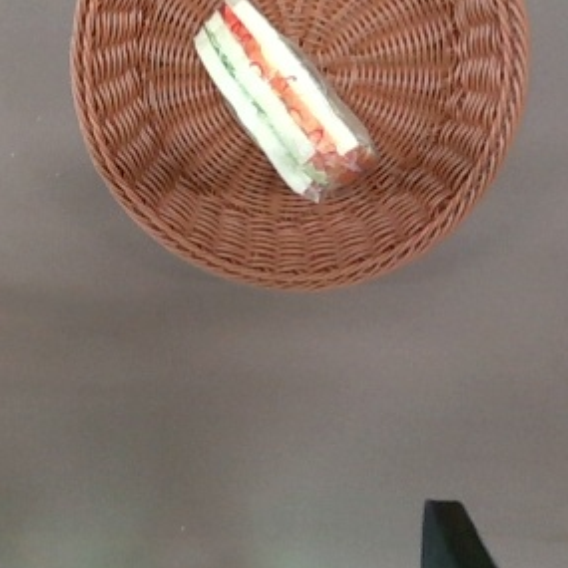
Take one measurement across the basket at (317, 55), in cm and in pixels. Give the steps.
True size ≈ 28.8 cm
Edge pixels: (72, 55), (525, 55)
Size in pixels = 525 - 72 = 453 px
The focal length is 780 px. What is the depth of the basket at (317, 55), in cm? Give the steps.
Distance = focal length · true size / size in pixels = 780 · 28.8 / 453 = 49.6 cm
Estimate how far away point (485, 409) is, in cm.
63.0
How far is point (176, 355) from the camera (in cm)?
63.2
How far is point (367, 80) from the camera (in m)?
0.532
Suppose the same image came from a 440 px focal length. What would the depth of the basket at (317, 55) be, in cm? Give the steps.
Distance = focal length · true size / size in pixels = 440 · 28.8 / 453 = 28.0 cm
